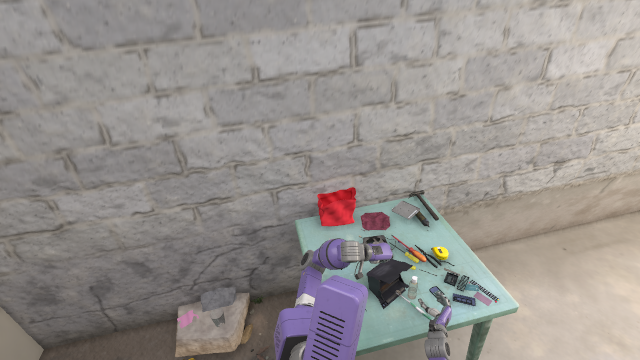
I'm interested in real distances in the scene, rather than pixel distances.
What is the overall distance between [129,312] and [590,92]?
10.798ft

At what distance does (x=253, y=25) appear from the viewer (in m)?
1.374

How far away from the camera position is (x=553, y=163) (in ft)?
7.468

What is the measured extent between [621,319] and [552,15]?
75.60 inches

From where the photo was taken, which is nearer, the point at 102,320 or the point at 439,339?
the point at 439,339

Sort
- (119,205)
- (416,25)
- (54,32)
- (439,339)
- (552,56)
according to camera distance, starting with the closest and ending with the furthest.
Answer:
(439,339) < (54,32) < (416,25) < (119,205) < (552,56)

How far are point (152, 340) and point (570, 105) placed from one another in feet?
10.225

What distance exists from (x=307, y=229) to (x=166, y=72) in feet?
3.511

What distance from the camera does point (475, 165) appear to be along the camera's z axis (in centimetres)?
210.1

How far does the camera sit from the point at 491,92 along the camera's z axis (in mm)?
1825

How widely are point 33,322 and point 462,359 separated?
262.3 centimetres

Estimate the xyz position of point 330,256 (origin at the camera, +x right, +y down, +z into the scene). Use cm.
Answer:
(3.8, 27.7, 114.7)

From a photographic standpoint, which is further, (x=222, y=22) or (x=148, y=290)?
(x=148, y=290)

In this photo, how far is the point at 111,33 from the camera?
1.269m

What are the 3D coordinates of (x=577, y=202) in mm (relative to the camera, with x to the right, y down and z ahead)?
(2088, 182, 2570)

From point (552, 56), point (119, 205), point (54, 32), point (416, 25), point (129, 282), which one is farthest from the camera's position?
point (129, 282)

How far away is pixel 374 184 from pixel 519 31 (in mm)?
1124

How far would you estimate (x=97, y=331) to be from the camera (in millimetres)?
2120

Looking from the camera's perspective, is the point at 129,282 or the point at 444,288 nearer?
the point at 444,288

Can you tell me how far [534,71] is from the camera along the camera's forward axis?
1820 millimetres

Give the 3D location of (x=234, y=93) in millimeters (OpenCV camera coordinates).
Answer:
(-406, -411, 1505)

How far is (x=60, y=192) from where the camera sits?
1.575 metres

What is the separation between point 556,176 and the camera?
92.21 inches
